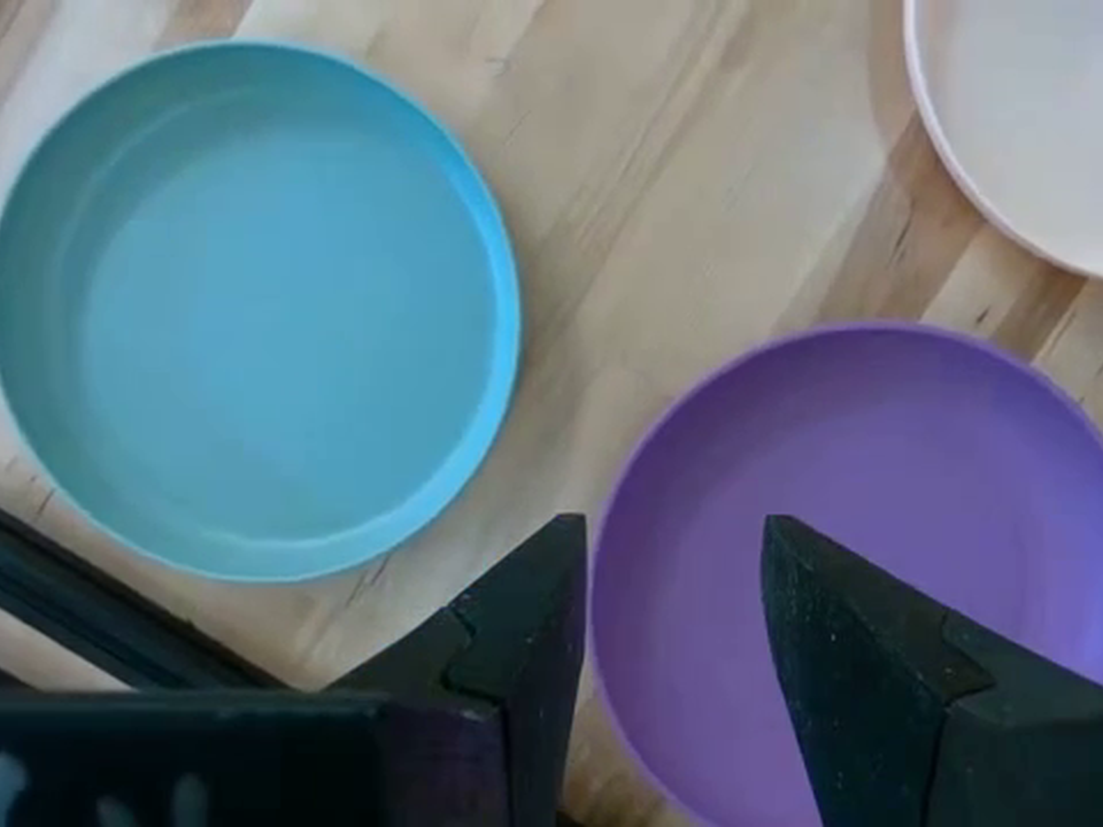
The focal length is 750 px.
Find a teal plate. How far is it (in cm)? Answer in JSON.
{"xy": [256, 302], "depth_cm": 27.2}
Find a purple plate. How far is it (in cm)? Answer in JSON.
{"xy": [922, 472], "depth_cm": 27.6}
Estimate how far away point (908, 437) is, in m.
0.274
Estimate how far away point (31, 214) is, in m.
0.258
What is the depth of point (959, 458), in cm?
27.4
